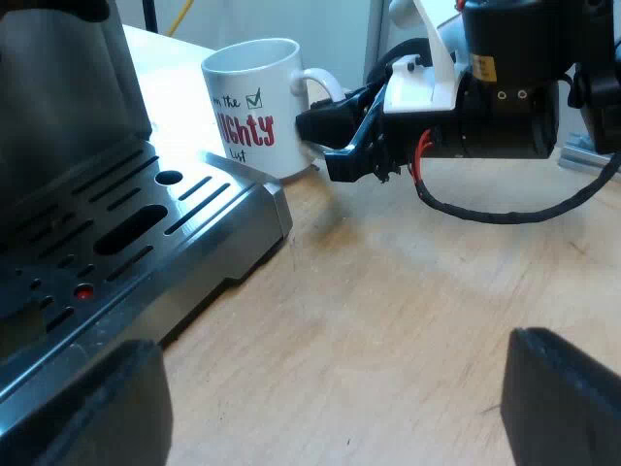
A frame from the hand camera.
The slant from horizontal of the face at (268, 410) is 0°.
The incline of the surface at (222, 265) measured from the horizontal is 83°.
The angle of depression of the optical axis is 39°.
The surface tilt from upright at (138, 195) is 87°.
